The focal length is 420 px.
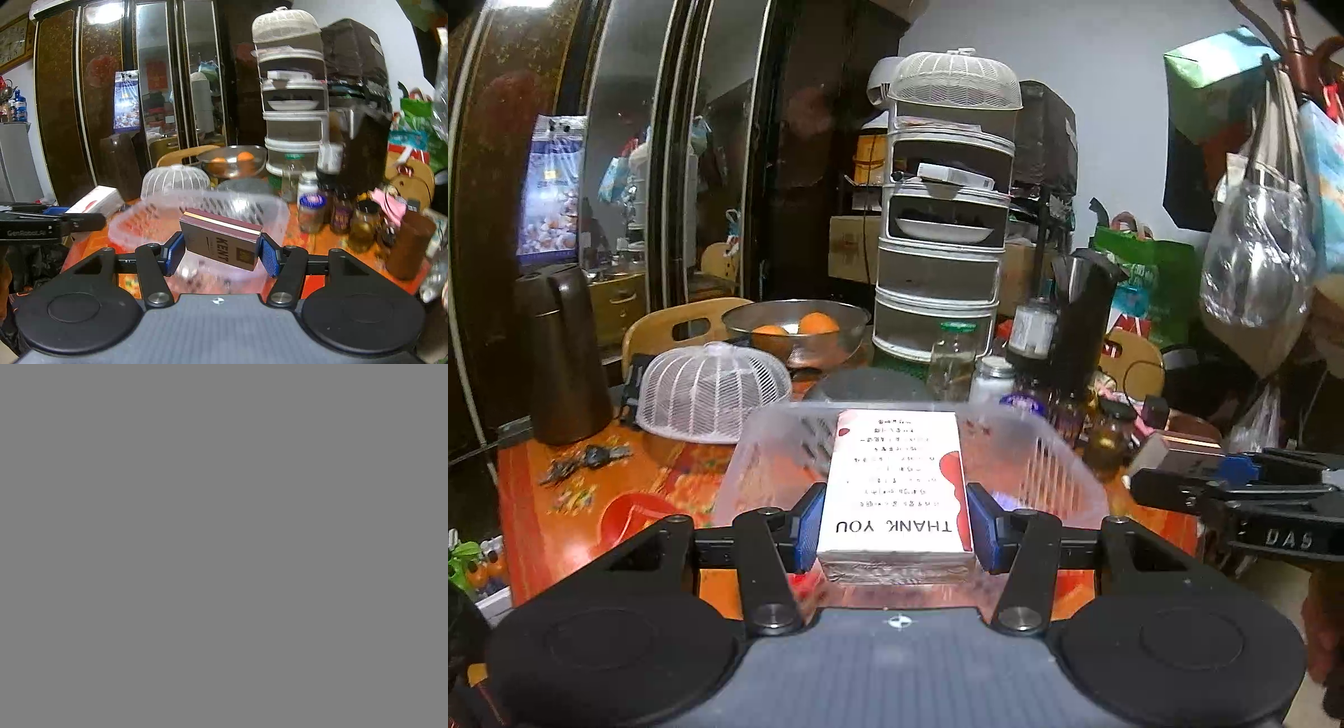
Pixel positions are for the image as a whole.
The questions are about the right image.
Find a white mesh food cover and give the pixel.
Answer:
(712, 391)

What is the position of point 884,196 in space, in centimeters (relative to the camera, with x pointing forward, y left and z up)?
(67.9, 2.2, 35.2)

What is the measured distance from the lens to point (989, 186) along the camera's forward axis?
0.630m

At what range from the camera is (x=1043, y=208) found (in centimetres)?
99.7

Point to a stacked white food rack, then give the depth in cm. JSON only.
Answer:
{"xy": [942, 224], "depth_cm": 64.4}

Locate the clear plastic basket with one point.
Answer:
(761, 443)

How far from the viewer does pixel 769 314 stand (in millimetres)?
876

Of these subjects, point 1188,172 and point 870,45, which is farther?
point 870,45

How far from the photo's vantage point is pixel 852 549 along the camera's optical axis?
0.380 feet

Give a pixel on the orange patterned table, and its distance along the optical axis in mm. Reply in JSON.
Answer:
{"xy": [561, 493], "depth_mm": 388}

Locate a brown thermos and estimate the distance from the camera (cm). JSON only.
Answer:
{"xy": [561, 358], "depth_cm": 44.5}

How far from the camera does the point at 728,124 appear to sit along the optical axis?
954 mm

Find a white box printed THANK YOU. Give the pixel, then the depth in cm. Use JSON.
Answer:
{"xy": [897, 482], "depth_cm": 13.8}

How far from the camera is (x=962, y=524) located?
124 millimetres

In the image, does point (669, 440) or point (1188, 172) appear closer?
point (669, 440)

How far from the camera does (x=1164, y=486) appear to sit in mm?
167

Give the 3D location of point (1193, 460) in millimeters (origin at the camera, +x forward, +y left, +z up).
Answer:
(170, -149, -32)

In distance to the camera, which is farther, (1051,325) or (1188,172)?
(1188,172)

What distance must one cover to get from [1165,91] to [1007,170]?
89.2 centimetres

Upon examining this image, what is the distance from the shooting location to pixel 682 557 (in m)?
0.074

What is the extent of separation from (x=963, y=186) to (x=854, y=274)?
0.809 metres

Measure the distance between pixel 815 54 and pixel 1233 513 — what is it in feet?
5.105

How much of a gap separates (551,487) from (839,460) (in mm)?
501
